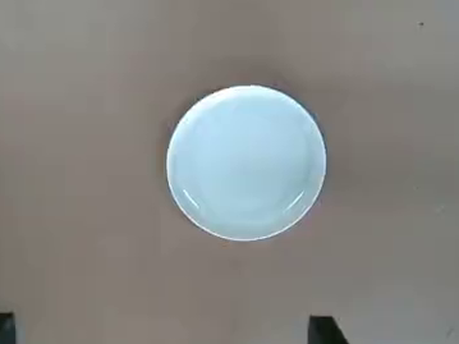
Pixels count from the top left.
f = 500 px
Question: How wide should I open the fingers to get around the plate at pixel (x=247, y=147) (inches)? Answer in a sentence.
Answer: The span of the plate at pixel (x=247, y=147) from edge to edge is 7 inches.

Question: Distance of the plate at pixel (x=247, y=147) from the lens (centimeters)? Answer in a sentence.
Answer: The plate at pixel (x=247, y=147) lies at roughly 59 centimeters from the camera.

